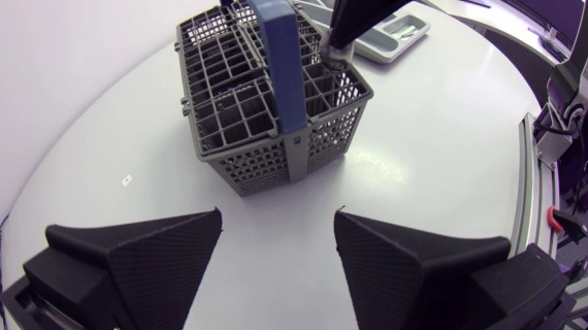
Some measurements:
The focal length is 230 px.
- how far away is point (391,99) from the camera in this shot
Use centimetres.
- 34.3cm
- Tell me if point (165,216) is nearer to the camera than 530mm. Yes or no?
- Yes
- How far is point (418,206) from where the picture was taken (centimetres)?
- 24.4cm
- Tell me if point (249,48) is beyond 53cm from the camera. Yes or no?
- No
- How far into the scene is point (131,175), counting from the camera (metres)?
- 0.301m
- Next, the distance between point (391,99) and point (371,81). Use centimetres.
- 5.1cm
